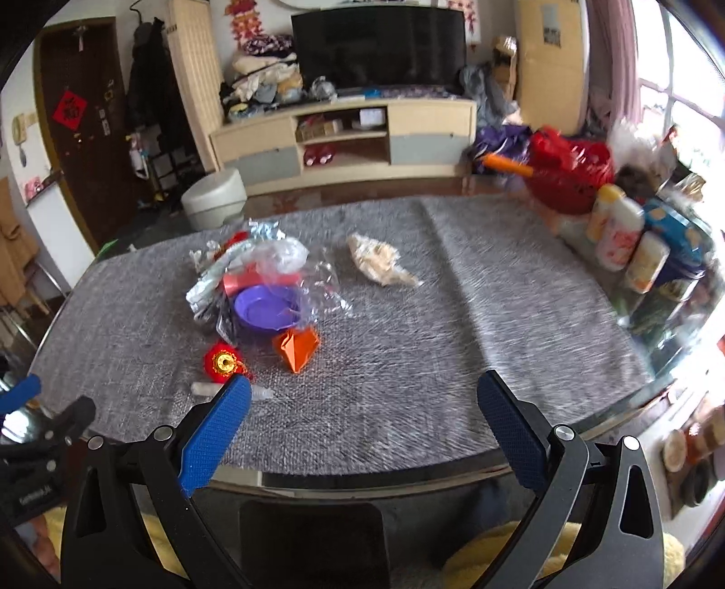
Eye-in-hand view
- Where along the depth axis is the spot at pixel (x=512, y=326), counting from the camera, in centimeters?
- Roughly 25.2cm.
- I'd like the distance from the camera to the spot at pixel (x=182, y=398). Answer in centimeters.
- Roughly 22.3cm.
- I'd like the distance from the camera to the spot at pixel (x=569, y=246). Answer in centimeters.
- Roughly 33.5cm.
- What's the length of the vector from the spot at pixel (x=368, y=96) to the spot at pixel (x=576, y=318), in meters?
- Roughly 1.550m.
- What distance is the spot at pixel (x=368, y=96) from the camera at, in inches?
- Roughly 49.8in.
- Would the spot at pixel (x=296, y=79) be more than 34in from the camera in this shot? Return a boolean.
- True
